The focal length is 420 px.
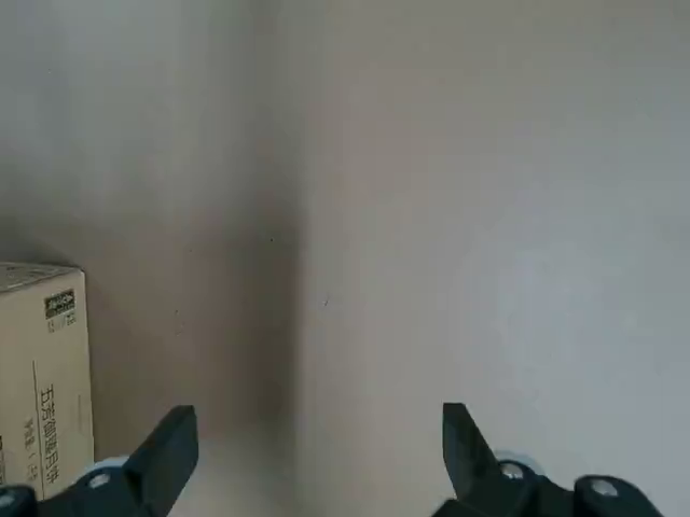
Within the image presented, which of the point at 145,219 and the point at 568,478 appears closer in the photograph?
the point at 145,219

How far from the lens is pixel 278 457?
56.3 centimetres

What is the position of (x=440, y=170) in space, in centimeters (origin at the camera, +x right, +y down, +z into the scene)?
(10.8, -10.4, 48.1)

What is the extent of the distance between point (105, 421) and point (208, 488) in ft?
0.553

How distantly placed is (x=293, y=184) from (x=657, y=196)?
42.1 cm

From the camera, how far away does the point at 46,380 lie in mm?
456

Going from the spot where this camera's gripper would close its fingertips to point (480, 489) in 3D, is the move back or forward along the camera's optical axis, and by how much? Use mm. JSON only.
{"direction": "back", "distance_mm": 60}

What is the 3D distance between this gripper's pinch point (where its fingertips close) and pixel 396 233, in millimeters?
359

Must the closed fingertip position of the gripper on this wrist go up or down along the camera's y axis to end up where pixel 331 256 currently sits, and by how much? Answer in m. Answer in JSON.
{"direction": "up", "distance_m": 0.059}

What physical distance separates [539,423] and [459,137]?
1.245 ft

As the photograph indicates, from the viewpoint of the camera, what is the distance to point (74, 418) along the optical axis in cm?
51.1

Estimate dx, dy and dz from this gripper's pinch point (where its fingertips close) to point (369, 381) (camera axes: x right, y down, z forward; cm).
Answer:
(3.8, 10.2, 38.1)

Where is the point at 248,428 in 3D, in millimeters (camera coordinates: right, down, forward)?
(-131, 225, 556)

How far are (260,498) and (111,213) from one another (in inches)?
16.88

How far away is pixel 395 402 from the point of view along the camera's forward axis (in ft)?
1.774

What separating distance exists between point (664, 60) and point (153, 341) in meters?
0.681

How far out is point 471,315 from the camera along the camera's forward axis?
0.514 meters

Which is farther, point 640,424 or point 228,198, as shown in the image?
point 640,424

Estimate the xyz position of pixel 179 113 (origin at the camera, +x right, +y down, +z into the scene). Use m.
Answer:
(-0.193, -0.170, 0.480)

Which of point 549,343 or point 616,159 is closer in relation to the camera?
point 616,159

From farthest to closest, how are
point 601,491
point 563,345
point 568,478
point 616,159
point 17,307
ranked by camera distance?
1. point 568,478
2. point 563,345
3. point 616,159
4. point 17,307
5. point 601,491

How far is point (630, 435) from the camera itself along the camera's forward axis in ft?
1.765

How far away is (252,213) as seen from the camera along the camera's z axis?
49.9 cm

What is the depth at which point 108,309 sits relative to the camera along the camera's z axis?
1.738 feet

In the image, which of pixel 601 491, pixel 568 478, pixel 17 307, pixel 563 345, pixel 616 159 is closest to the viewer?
pixel 601 491

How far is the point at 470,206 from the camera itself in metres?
0.488

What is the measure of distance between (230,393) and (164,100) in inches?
14.59
